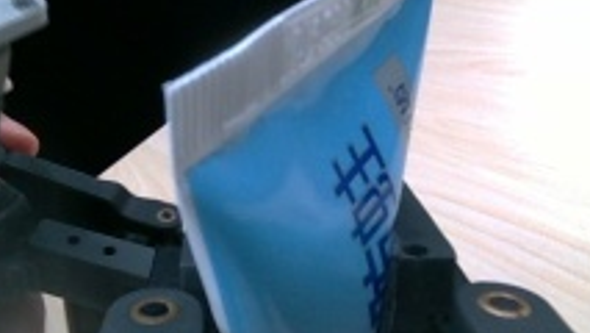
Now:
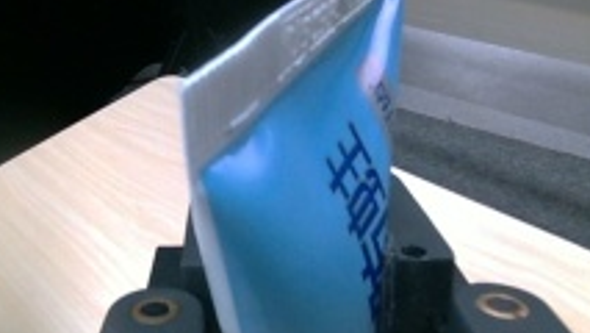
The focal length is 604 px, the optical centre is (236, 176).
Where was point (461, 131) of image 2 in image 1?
out of view
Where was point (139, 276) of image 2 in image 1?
hidden
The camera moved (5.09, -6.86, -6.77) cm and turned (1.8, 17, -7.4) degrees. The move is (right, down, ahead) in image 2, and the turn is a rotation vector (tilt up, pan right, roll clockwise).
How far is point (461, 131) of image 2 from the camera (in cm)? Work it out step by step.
In image 1: out of view, so can't triangulate
Estimated depth ≈ 167.0 cm
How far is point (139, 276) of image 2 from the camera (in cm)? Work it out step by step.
In image 1: hidden, so can't triangulate
Estimated depth ≈ 48.2 cm
